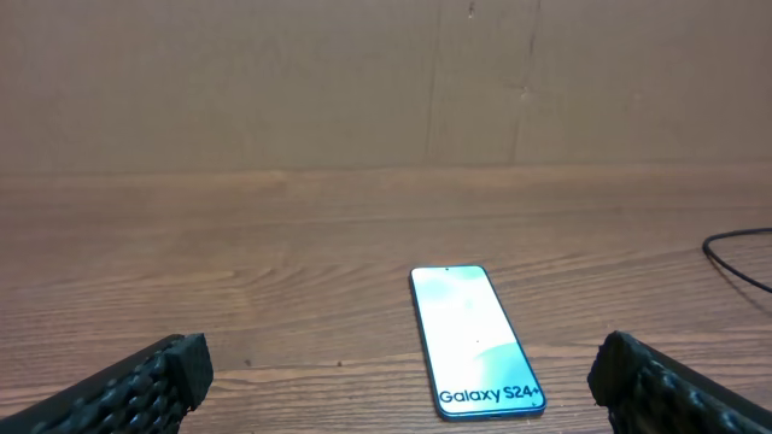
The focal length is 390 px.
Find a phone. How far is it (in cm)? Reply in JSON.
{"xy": [486, 386], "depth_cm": 27.4}
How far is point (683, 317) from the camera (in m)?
0.349
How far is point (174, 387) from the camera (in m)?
0.083
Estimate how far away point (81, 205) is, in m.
0.489
